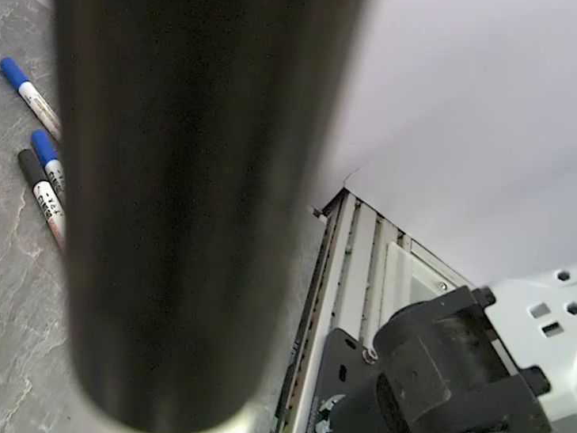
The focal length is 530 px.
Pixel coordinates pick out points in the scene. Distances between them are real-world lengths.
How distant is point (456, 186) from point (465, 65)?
131 millimetres

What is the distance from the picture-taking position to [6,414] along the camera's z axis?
280mm

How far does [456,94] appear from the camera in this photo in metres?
0.619

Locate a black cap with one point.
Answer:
(183, 117)

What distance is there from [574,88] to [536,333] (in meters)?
0.344

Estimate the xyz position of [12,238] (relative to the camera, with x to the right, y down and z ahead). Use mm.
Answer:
(-194, 16, 345)

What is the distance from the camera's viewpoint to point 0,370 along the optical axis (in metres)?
0.290

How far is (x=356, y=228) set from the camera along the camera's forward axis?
2.120 ft

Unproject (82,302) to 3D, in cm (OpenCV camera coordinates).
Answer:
(-1.5, 0.6, 3.7)

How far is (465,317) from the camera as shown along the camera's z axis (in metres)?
0.362

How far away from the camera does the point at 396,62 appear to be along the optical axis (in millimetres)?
605

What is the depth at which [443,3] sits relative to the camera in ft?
1.878

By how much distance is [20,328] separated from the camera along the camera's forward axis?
0.313m

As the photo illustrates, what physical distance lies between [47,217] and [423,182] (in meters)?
0.443
